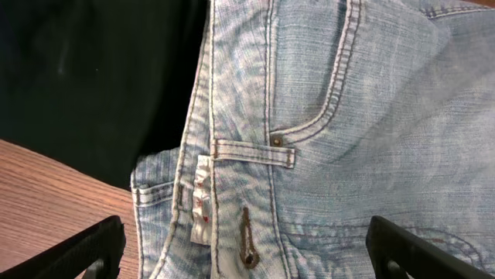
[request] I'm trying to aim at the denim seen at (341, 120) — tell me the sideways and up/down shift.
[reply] 2.5 inches right; 0.4 inches up
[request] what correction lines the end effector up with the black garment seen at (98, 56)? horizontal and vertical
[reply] 3.7 inches left; 2.0 inches up
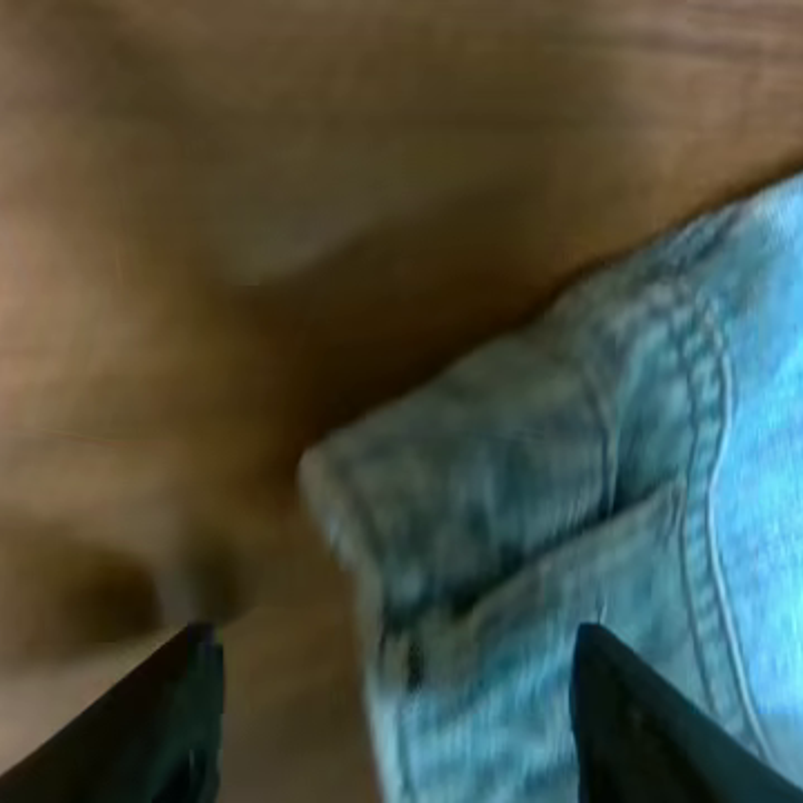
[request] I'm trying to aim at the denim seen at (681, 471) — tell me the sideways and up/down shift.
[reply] 2.0 inches right; 0.1 inches up
